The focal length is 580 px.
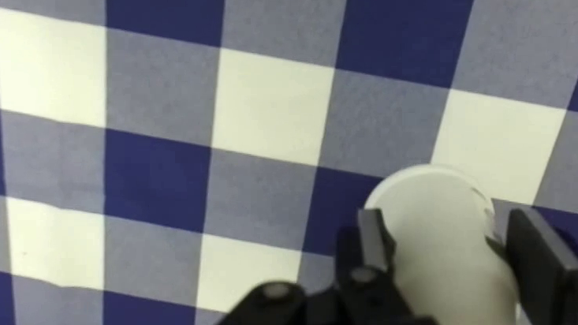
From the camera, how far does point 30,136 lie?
0.251m

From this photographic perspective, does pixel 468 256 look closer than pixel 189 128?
Yes

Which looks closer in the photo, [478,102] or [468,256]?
[468,256]

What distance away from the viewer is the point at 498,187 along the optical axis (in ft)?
0.735

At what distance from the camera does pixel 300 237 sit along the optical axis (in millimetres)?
248

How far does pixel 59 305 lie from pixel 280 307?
0.673 ft

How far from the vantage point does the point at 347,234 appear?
0.520ft

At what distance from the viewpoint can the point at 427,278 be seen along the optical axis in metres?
0.148

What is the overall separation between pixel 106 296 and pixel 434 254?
0.179 metres

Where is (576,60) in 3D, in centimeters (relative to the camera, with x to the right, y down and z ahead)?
(10.3, -3.7, 20.1)

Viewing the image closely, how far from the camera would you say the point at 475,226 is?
0.166m

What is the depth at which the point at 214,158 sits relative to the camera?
9.46 inches

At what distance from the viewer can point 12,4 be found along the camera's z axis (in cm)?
23.0

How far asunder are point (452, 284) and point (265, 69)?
114mm

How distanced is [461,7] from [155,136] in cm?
12.9

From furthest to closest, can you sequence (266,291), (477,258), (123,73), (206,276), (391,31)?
(206,276) > (123,73) > (391,31) > (477,258) > (266,291)

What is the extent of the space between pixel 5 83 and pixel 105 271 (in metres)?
0.091

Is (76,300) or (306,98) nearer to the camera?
(306,98)

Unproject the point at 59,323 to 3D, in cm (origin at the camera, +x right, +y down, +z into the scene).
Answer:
(-11.0, 7.8, 28.8)

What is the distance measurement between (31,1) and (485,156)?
0.596 ft

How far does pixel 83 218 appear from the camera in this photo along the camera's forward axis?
262 millimetres

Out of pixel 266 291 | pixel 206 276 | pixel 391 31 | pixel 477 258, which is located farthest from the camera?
pixel 206 276

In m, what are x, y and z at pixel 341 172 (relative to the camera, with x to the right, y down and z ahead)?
(0.021, 0.004, 0.233)
